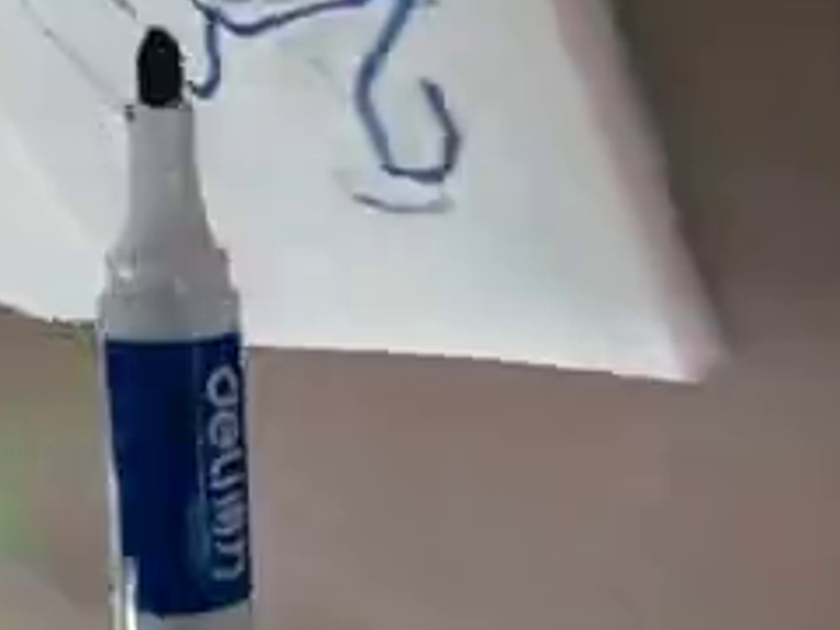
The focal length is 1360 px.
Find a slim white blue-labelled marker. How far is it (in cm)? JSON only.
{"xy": [173, 299], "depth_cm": 12.3}
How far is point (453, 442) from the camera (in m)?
0.33
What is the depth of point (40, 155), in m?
0.30
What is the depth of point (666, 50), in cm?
20.3
